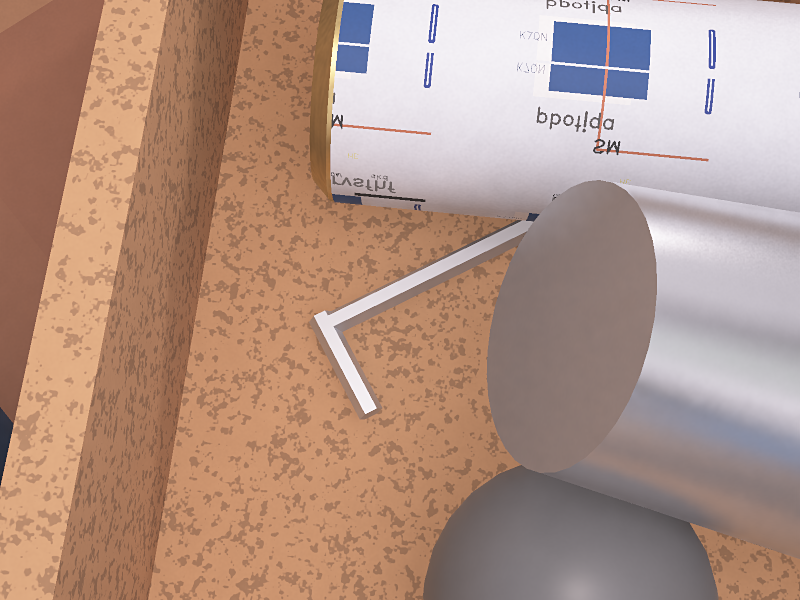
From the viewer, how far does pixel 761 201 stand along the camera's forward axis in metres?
0.245

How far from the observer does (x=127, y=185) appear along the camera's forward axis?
21.0cm

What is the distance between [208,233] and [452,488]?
8.5 centimetres

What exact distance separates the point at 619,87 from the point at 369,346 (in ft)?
0.275

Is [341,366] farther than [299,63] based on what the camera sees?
No

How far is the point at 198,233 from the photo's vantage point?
271 millimetres

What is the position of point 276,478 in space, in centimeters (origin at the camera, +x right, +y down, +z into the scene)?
(-2.8, 4.0, 26.5)

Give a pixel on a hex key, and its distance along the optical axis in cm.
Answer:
(393, 296), 27.4 cm

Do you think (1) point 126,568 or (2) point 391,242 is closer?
(1) point 126,568

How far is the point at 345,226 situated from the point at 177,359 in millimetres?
53

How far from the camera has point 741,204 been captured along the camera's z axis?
0.201 meters

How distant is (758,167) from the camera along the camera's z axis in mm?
240

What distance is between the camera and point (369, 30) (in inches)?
9.43

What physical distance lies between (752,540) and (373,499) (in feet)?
0.291

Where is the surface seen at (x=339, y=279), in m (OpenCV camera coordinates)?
(-0.015, -0.005, 0.281)

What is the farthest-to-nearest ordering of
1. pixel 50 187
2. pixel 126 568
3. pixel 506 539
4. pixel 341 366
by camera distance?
pixel 50 187 → pixel 341 366 → pixel 126 568 → pixel 506 539

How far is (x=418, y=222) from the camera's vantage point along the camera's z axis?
28.6 cm

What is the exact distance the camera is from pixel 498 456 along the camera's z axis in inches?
10.52
